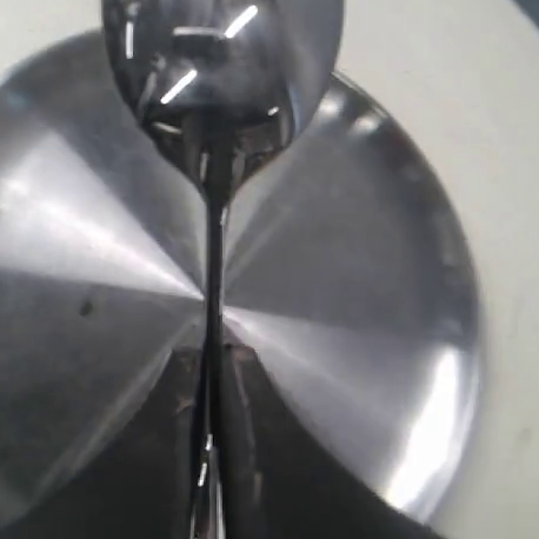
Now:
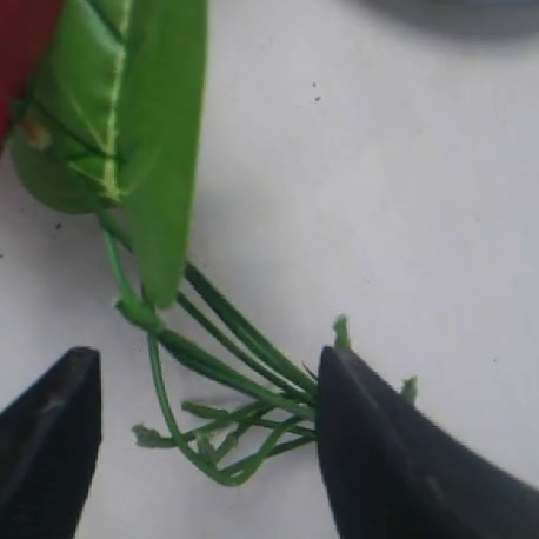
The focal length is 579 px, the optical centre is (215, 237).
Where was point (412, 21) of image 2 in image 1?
out of view
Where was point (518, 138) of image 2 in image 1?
out of view
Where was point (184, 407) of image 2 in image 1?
out of view
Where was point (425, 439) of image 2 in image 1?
on the gripper
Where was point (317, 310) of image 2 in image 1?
out of view
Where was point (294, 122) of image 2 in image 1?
out of view
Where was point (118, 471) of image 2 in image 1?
out of view
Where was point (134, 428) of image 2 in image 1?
out of view
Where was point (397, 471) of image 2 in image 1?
on the gripper
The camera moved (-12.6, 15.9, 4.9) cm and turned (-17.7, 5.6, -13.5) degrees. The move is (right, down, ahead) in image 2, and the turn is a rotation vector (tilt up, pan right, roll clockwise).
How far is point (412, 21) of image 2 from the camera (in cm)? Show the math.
In image 1: out of view, so can't triangulate
Depth ≈ 22.8 cm
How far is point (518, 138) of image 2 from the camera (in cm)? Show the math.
In image 1: out of view, so can't triangulate
Depth ≈ 25.2 cm
